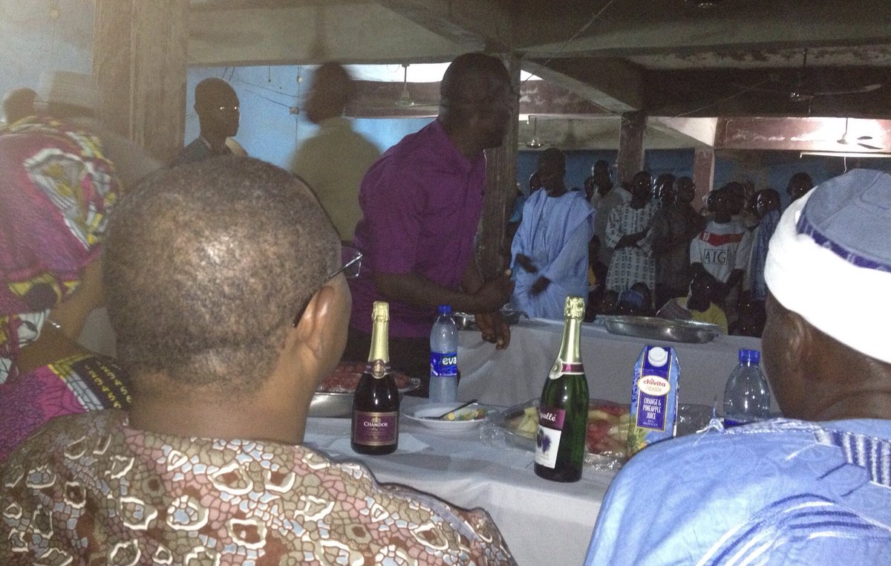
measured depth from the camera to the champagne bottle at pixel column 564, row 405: 2.1 m
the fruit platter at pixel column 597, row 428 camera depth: 2.2 m
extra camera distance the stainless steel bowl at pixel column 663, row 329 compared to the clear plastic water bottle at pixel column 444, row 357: 1.0 m
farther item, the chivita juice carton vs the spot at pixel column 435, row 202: The spot at pixel column 435, row 202
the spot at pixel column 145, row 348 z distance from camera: 1.6 m
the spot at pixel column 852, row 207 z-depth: 1.6 m
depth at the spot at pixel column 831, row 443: 1.5 m
